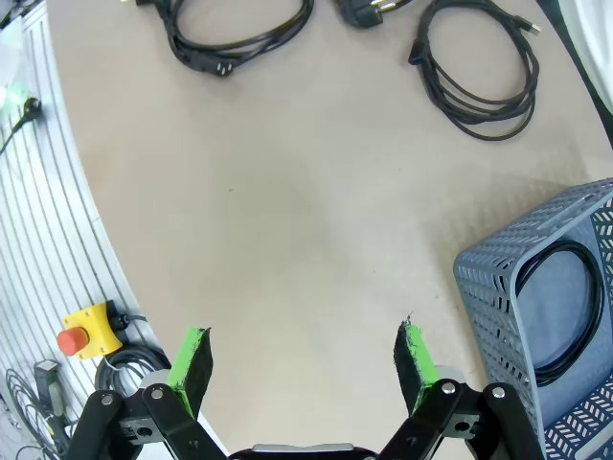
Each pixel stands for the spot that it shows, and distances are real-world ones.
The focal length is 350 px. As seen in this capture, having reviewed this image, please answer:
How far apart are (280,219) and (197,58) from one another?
0.178 meters

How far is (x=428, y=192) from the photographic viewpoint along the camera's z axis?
0.319m

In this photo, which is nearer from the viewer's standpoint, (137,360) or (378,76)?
(378,76)

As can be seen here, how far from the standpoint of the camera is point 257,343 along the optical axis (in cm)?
32.9

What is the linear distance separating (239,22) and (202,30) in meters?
0.041

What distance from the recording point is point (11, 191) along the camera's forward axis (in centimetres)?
46.8

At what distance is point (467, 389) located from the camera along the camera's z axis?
9.2 cm

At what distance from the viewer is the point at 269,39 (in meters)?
0.306

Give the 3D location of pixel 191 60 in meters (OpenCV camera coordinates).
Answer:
(-0.113, -0.176, 0.300)

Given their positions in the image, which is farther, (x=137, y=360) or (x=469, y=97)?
(x=137, y=360)

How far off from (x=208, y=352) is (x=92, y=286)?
461mm

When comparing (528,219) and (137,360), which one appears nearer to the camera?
(528,219)

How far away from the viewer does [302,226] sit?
1.059ft

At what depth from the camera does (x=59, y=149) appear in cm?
46.1

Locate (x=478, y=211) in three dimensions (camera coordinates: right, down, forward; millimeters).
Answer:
(175, -28, 319)

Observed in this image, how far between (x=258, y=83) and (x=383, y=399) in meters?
0.346

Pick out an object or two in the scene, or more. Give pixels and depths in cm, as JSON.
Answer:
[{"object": "yellow emergency-stop box", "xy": [81, 333], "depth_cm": 41.1}]

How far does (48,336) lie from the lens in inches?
18.89
